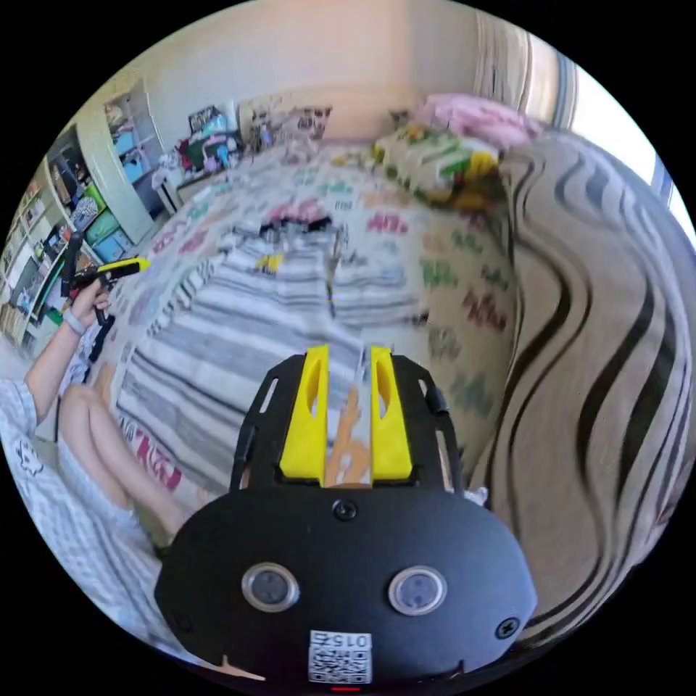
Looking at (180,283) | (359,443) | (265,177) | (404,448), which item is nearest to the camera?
(404,448)

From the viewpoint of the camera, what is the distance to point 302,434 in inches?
2.75

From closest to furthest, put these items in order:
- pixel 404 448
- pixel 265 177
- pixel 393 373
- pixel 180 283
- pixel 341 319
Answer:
pixel 404 448
pixel 393 373
pixel 341 319
pixel 180 283
pixel 265 177

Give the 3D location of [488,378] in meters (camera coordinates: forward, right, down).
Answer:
(0.292, 0.231, 0.042)

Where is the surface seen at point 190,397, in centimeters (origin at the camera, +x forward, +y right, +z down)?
(27.9, -27.0, 7.5)

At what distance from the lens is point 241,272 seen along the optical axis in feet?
1.27

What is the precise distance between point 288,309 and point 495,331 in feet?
1.27

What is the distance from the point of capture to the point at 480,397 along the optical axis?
0.911 ft

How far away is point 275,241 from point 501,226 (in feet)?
2.09

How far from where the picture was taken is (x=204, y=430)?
258 millimetres

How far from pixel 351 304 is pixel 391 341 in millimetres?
93

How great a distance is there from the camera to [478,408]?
270mm

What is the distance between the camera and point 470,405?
27.2 centimetres

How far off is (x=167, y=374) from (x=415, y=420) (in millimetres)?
434

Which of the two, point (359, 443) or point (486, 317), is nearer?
point (359, 443)

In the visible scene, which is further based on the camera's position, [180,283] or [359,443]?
[180,283]

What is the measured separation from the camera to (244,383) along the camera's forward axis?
0.937 feet

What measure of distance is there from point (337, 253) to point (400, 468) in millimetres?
429

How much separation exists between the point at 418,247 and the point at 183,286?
1.909 feet

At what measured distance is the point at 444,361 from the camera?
1.002ft

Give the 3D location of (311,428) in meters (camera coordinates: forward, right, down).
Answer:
(0.072, -0.014, 0.028)

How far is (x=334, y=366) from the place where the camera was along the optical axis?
29.3 cm
